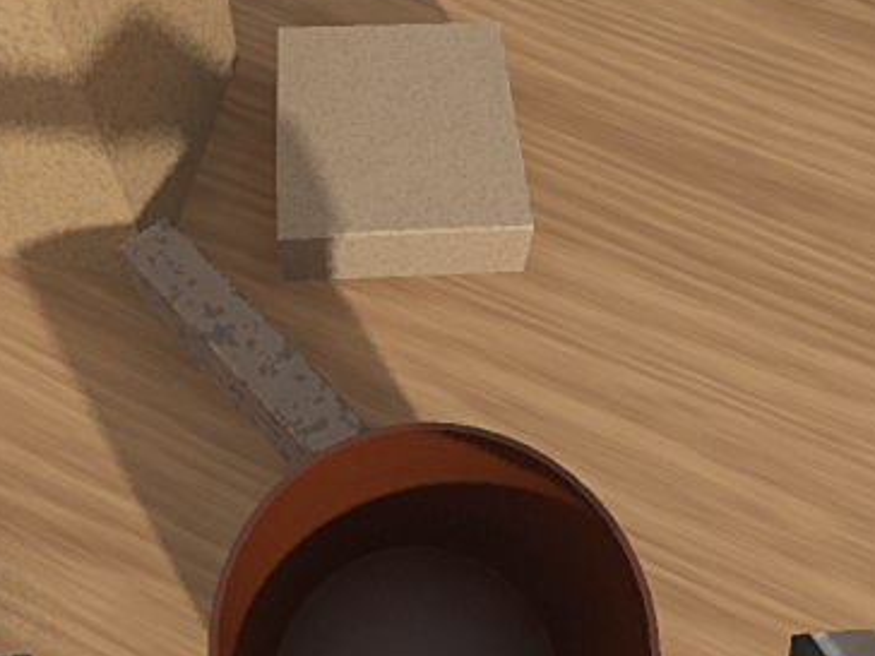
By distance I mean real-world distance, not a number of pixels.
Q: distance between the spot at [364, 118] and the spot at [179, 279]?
Approximately 0.071 meters
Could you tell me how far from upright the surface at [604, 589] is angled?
Approximately 0 deg
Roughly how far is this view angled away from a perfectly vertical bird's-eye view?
Approximately 30 deg
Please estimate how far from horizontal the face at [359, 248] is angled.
Approximately 89 deg
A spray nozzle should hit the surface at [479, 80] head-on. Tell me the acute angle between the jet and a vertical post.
Approximately 0 deg
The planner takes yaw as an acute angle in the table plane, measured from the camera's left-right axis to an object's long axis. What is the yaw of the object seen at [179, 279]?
Approximately 46 deg
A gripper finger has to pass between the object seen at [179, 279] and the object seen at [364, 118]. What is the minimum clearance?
Approximately 0.018 meters
